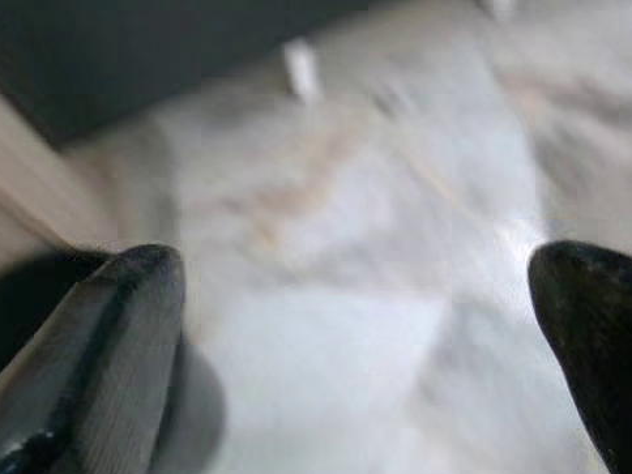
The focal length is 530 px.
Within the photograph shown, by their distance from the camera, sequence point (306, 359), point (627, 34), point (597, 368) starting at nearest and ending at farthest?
point (597, 368), point (306, 359), point (627, 34)

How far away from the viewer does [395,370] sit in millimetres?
743

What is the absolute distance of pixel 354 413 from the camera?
72.3 centimetres

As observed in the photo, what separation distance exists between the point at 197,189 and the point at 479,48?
548 millimetres

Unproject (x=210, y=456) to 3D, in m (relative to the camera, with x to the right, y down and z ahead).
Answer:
(-0.144, 0.298, 0.713)

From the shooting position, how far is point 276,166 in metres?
0.886

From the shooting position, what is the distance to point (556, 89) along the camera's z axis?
35.60 inches

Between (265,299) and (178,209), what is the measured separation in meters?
0.215

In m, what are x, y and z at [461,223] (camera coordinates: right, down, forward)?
(0.223, -0.020, 0.832)

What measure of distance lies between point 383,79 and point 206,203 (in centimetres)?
37.7

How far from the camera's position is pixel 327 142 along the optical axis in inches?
35.31

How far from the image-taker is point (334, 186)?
2.845ft

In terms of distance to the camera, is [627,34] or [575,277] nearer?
[575,277]

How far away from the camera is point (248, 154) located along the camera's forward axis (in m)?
0.897

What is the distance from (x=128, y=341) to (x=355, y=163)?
82.5cm

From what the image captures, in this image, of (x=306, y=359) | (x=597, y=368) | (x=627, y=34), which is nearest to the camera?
(x=597, y=368)

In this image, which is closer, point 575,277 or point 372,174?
point 575,277

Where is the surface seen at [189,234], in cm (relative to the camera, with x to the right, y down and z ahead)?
(-20.6, -0.4, 84.9)

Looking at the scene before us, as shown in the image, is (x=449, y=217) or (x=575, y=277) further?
(x=449, y=217)

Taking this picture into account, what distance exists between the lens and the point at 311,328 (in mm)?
782

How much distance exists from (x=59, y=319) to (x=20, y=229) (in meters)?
0.533

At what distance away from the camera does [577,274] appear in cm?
8.5

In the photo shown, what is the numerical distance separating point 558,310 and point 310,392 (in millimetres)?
683
